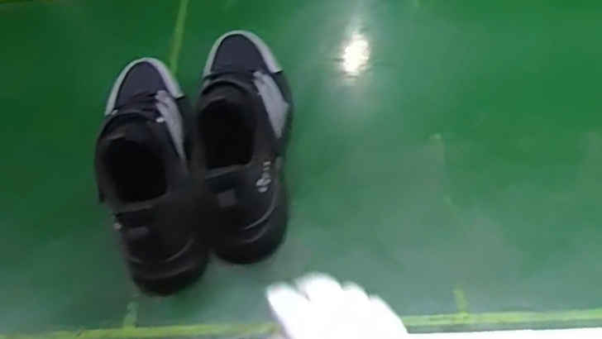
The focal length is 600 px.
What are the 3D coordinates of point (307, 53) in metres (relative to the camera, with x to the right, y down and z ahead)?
(0.009, -0.163, 0.841)

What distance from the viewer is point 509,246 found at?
610mm

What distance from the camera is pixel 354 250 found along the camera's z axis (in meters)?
0.612

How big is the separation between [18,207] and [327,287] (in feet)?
1.334

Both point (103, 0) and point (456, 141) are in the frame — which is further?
point (103, 0)

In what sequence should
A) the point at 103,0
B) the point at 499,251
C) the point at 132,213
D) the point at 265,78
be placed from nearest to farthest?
the point at 132,213 → the point at 499,251 → the point at 265,78 → the point at 103,0

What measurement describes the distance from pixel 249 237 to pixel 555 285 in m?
0.304

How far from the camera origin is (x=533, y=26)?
79.1 centimetres

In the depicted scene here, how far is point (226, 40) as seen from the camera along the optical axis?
745mm

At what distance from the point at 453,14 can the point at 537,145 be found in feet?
0.771

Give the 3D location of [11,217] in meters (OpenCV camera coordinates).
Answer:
(-0.324, 0.054, 0.670)

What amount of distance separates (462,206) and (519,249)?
0.070m

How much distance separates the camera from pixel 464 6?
0.818m

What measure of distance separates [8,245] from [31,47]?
0.315 metres

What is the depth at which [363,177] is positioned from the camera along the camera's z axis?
66.6 cm

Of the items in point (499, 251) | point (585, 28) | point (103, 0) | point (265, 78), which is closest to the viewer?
point (499, 251)

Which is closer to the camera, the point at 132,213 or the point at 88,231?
the point at 132,213

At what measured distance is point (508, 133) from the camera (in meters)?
0.686

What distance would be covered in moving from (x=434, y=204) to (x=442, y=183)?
28mm

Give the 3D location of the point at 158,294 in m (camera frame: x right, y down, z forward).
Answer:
(-0.145, 0.128, 0.612)

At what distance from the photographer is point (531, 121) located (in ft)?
2.283

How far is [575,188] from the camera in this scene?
643 mm

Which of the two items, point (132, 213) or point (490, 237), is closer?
point (132, 213)
